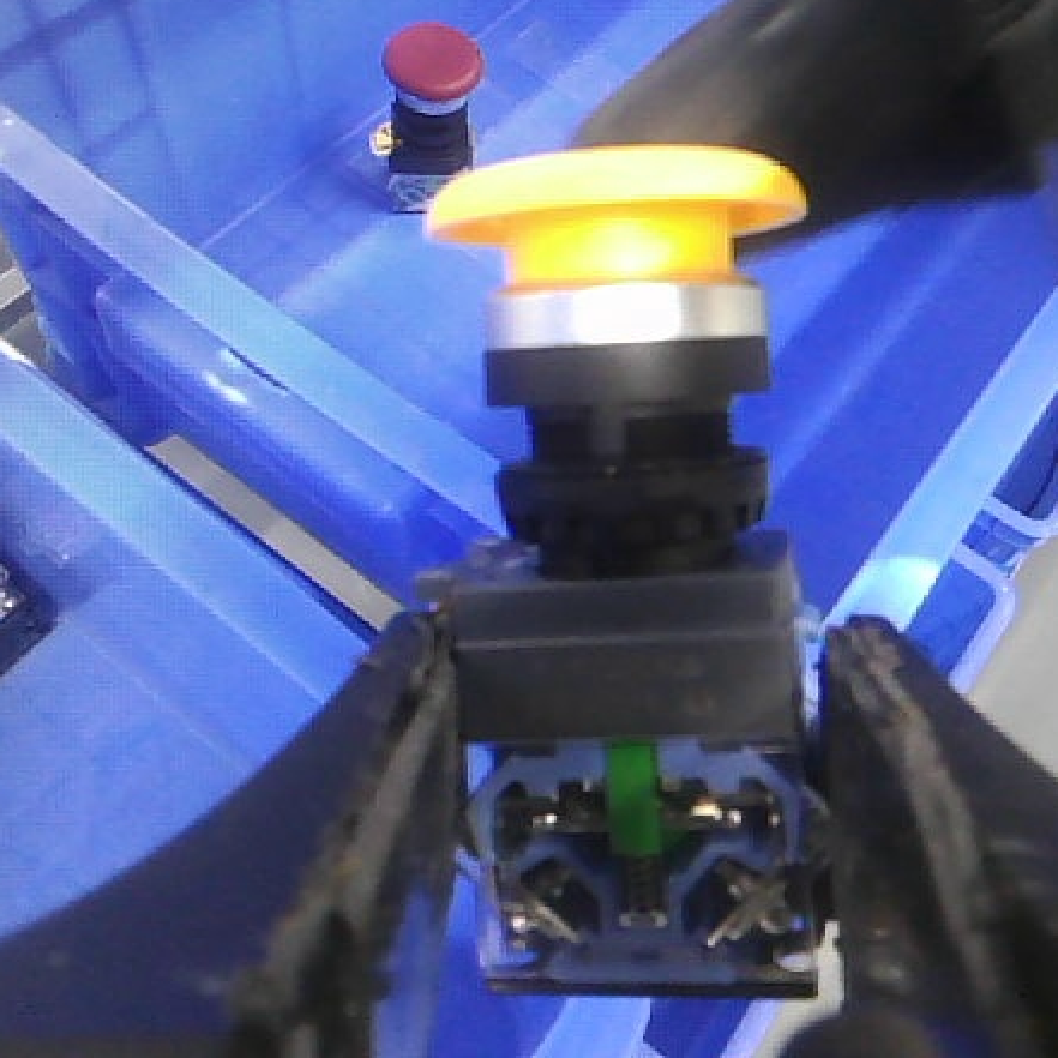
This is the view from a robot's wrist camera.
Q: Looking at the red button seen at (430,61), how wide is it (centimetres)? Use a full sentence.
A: Edge to edge, the red button seen at (430,61) spans 3.7 cm.
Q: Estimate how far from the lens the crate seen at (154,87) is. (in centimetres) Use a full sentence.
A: The z-distance from the camera to the crate seen at (154,87) is 41.6 cm.
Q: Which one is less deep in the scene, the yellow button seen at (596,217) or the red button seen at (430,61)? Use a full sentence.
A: Between the red button seen at (430,61) and the yellow button seen at (596,217), the nearer to the camera turns out to be the yellow button.
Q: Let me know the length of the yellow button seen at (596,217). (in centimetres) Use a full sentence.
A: Along its longest axis, the yellow button seen at (596,217) measures 3.7 cm.
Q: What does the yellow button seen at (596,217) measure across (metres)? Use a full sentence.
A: The yellow button seen at (596,217) is approximately 0.012 m in width.
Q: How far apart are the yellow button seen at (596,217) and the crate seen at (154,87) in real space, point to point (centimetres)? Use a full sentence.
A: The segment joining the yellow button seen at (596,217) and the crate seen at (154,87) has a length of 36.3 cm.
